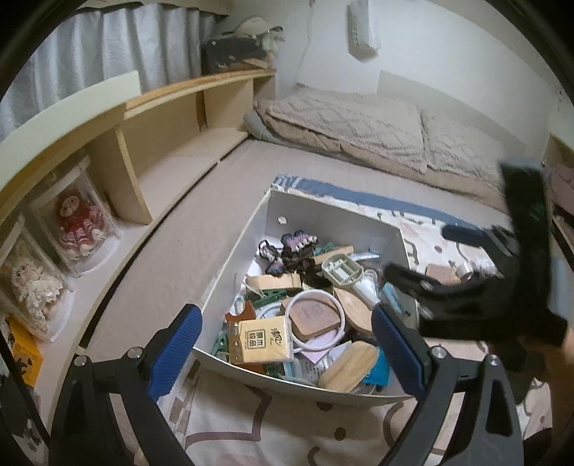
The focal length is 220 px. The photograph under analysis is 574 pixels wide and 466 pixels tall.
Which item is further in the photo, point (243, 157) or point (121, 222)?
point (243, 157)

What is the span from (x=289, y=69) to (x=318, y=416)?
1362 mm

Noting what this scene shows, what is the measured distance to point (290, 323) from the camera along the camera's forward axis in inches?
10.06

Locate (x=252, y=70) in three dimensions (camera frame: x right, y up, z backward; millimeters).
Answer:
(-140, 751, -713)

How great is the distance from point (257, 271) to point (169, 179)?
0.424m

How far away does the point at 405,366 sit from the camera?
0.230ft

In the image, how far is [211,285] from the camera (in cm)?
38.2

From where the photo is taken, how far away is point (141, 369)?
2.41 inches

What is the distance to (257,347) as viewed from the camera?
0.737 feet

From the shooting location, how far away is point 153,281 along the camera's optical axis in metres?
0.373

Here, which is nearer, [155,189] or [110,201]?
[110,201]

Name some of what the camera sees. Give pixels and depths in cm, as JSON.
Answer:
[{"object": "cluttered white box", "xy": [330, 212], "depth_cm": 39.6}, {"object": "wooden shelf", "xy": [172, 143], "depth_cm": 72.8}, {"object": "tissue pack", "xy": [262, 341], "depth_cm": 22.8}]

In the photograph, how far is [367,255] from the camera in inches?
14.65

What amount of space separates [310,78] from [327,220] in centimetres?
99.2

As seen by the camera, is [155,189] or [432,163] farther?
[432,163]

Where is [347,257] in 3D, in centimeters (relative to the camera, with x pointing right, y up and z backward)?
(9.7, -1.7, -33.5)

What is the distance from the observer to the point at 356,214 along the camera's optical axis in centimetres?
38.5

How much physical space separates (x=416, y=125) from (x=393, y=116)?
12.2cm
